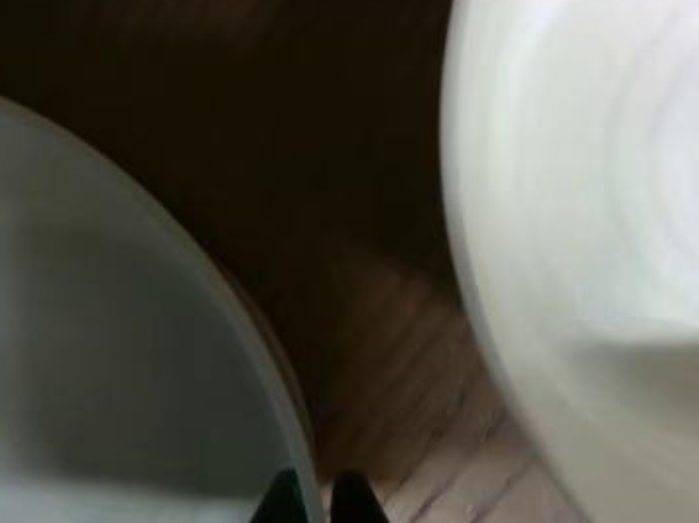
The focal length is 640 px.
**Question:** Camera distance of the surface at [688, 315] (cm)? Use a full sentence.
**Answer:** Looking through the camera, the surface at [688, 315] is about 10.8cm away.

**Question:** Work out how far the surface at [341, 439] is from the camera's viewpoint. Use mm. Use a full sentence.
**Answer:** Measured from the camera, the surface at [341, 439] is 112mm away.

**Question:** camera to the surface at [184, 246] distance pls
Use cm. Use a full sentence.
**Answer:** In this image, the depth of the surface at [184, 246] is roughly 10.9cm.

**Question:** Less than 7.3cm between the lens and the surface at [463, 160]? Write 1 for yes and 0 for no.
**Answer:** 0

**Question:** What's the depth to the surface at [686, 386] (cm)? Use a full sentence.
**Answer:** Along the camera's viewing axis, the surface at [686, 386] is 10.8cm out.

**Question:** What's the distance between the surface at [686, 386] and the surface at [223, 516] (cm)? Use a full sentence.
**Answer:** Measured point to point, the surface at [686, 386] and the surface at [223, 516] are 8.3cm apart.

